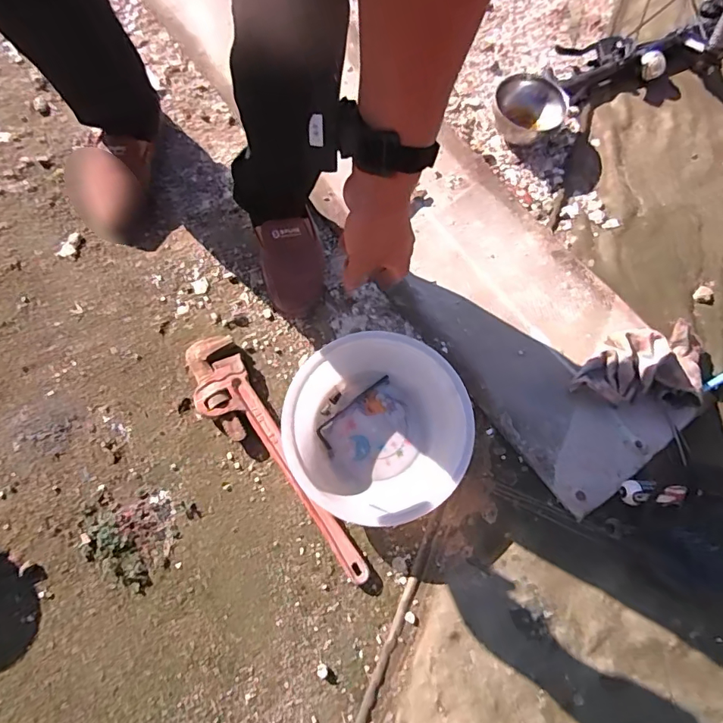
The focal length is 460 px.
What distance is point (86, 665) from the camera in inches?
22.92

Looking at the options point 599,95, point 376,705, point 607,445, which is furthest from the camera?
point 599,95

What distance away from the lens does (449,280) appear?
751 mm

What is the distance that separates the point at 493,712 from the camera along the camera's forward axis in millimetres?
567

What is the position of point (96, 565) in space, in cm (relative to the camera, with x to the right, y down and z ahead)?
(-34.5, 26.6, 60.2)

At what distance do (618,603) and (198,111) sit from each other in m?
1.005

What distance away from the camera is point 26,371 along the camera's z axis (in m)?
0.674

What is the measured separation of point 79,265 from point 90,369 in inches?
6.84

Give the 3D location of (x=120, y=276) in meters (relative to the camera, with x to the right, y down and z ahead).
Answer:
(-0.378, -0.133, 0.727)

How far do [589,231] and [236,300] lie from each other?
596 mm

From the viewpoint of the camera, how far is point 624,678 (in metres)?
0.575

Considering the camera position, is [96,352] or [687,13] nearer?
[96,352]

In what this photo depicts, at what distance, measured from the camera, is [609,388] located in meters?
0.663

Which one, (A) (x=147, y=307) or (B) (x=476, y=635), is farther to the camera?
(A) (x=147, y=307)

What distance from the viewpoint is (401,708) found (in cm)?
57.5

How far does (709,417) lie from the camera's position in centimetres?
67.6

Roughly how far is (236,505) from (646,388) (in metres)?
0.601

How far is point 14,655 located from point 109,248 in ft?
1.895

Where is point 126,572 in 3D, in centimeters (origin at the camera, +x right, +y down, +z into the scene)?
(-30.9, 27.8, 60.9)

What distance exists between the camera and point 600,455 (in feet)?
2.165

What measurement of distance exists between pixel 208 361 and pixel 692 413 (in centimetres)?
70.5

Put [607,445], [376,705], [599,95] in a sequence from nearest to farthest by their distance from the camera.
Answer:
[376,705] < [607,445] < [599,95]

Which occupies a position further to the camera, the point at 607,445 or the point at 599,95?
the point at 599,95
